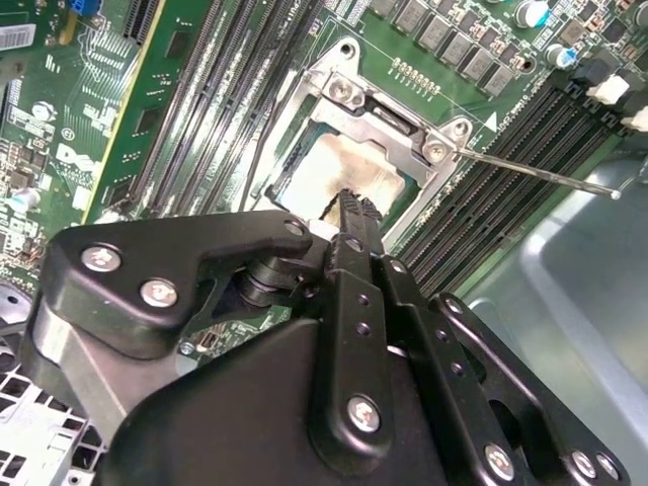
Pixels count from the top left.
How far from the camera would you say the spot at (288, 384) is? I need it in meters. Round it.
Depth: 0.07 m.

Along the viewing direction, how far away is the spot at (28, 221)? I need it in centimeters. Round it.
About 19 cm from the camera.

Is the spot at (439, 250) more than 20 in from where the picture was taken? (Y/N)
N

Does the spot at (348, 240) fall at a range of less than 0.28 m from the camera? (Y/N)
Y

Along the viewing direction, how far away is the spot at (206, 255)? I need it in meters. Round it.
It's about 0.08 m away.

